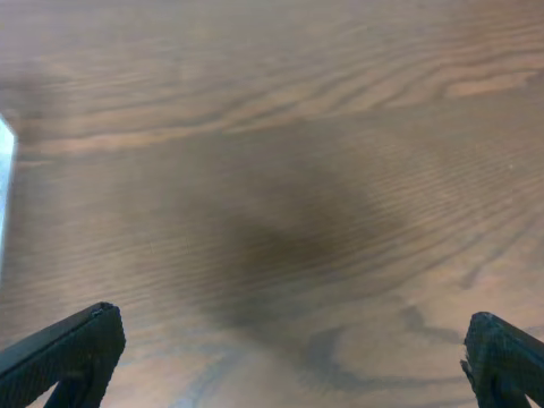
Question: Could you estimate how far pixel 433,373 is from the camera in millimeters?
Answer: 242

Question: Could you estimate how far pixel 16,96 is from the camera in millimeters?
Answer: 337

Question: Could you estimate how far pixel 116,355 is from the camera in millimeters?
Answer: 99

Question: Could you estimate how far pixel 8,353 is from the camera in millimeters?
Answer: 72

